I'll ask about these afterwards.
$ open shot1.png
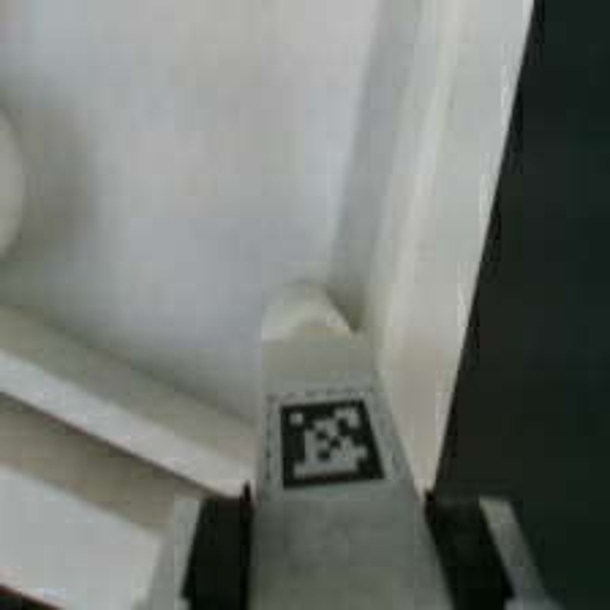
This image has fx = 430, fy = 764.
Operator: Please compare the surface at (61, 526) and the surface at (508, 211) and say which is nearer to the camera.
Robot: surface at (61, 526)
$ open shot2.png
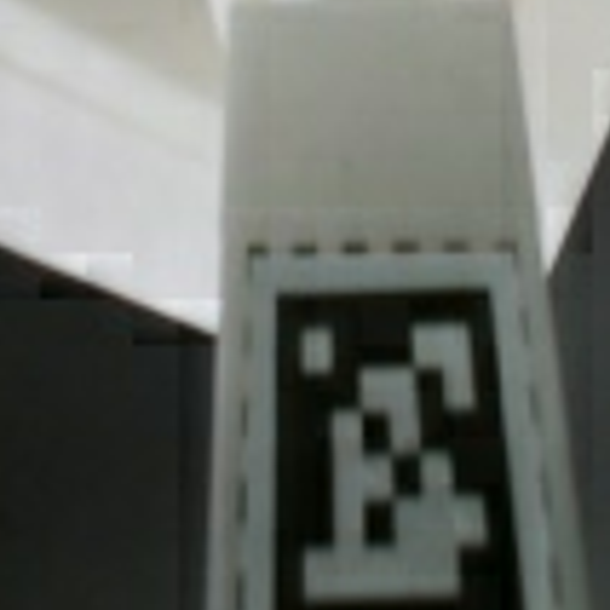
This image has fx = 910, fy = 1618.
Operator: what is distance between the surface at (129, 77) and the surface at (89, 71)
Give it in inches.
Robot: 0.2
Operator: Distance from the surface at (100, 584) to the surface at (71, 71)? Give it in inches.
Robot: 4.1
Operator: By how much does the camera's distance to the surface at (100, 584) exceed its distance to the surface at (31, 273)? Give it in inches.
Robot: 1.5
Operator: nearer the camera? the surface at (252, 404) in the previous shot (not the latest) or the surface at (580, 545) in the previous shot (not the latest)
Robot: surface at (252, 404) in the previous shot (not the latest)
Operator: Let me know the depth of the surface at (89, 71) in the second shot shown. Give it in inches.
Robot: 5.3
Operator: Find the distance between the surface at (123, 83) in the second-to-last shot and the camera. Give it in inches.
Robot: 5.6
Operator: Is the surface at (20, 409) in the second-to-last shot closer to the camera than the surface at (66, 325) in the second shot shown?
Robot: yes
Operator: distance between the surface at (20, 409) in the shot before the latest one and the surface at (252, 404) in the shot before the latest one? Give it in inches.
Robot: 2.9
